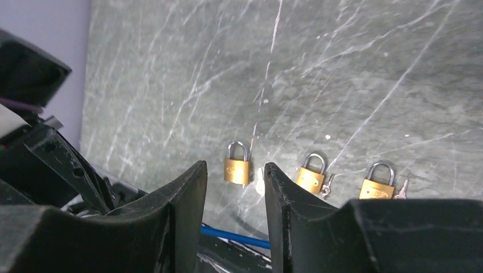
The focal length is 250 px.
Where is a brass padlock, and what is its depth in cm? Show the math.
Location: (375, 190)
Endpoints: (364, 180), (393, 180)
Apparent size = 393 - 364 = 29 px
Actual size ≈ 3.6 cm
Depth = focal length × actual size / apparent size = 250 × 3.6 / 29 = 31.0 cm
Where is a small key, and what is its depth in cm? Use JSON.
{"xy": [405, 187], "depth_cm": 31.7}
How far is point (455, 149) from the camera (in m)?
0.292
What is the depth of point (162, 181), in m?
0.528
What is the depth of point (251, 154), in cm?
42.2
